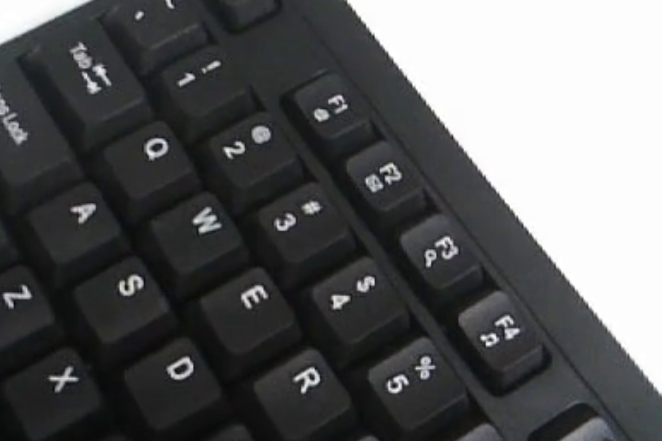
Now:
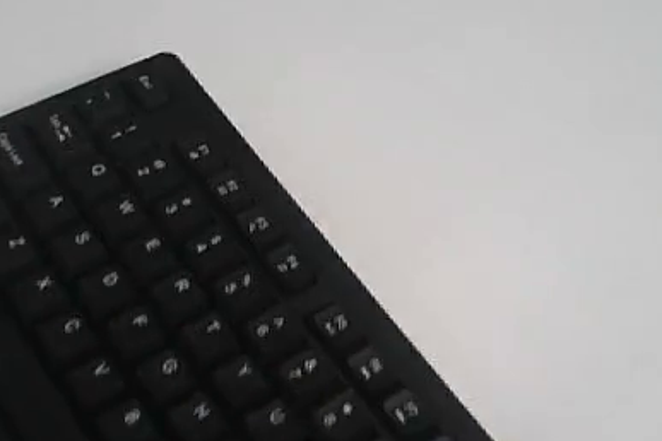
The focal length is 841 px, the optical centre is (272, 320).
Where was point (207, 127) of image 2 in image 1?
[344, 60]
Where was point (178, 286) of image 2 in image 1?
[302, 376]
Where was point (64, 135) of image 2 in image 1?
[96, 83]
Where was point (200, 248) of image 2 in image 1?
[340, 299]
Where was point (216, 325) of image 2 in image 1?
out of view
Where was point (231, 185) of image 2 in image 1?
[392, 172]
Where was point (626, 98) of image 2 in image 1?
out of view
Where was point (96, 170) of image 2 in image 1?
[153, 148]
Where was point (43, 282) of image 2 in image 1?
[63, 372]
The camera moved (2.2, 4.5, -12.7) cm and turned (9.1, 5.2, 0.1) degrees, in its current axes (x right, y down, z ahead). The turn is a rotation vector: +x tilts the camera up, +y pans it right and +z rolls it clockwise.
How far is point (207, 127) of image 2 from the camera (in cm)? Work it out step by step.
In image 1: (344, 60)
Lens distortion: small
Corrected for the turn = (344, 60) rotated by (-9.1, -5.2, -0.1) degrees = (266, 201)
Shift in y = 201 - 127 = 74 px
Pixels from centre = 201 - 320 = -119 px
Depth = (focal length · move down - pixels from centre · move ahead) / shift = (841 · 4.5 - (-119) · (-12.7)) / 74 = (3784.5 - 1511.3) / 74 = 2273.2 / 74 = 30.7 cm
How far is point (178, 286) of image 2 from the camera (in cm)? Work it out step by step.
In image 1: (302, 376)
Lens distortion: small
Corrected for the turn = (302, 376) rotated by (-9.1, -5.2, -0.1) degrees = (225, 513)
Shift in y = 513 - 286 = 227 px
Pixels from centre = 513 - 320 = 193 px
Depth = (focal length · move down - pixels from centre · move ahead) / shift = (841 · 4.5 - 193 · (-12.7)) / 227 = (3784.5 - (-2451.1)) / 227 = 6235.6 / 227 = 27.5 cm
